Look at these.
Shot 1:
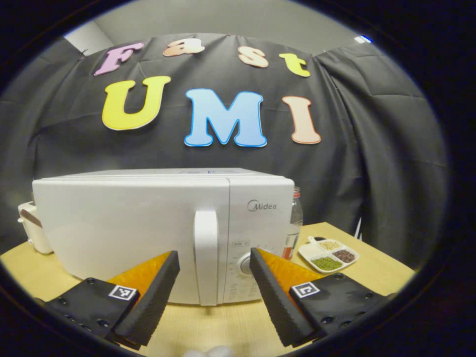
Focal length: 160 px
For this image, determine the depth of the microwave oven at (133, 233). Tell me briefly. 14.4 cm, roughly.
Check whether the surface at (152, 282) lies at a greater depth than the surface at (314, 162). no
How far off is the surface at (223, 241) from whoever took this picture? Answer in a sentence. It's about 16.9 cm away.
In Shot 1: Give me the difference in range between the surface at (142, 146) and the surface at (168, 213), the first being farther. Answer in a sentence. Depth difference is 39.9 cm.
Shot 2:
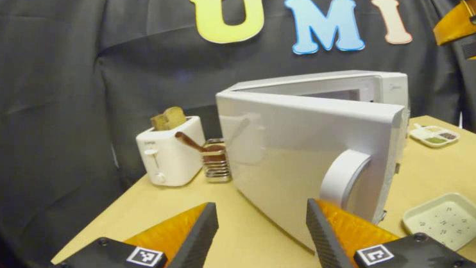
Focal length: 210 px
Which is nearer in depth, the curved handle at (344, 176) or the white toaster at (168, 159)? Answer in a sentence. That's the curved handle.
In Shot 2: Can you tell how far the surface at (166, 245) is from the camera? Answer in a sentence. That's 9.0 cm.
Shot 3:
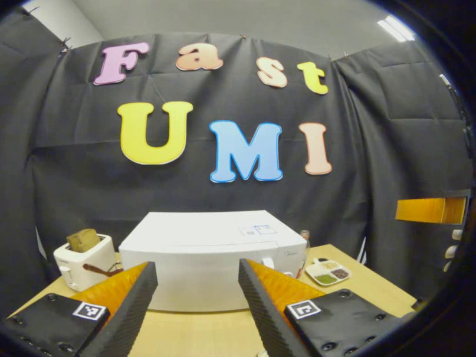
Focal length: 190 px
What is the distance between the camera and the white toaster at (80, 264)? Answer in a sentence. It's about 33.3 cm away.
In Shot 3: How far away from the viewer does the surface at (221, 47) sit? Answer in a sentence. The camera is 87.9 cm from the surface at (221, 47).
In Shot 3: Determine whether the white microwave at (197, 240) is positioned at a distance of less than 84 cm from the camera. yes
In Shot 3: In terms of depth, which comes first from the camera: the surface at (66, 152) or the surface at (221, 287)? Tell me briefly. the surface at (221, 287)
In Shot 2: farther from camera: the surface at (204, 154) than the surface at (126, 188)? no
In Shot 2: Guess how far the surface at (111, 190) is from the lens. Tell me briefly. Looks like 79.7 cm.
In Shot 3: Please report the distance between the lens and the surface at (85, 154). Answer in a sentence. That's 62.6 cm.
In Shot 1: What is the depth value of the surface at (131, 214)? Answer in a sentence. The surface at (131, 214) sits about 14.1 cm away.
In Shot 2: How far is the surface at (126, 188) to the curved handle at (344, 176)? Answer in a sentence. I get 102.8 cm.
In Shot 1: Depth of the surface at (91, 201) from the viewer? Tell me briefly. Roughly 12.7 cm.
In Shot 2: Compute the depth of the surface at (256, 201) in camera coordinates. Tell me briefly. Maybe 38.7 cm.
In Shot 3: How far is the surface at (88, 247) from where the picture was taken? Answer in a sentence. I'd estimate 41.9 cm.
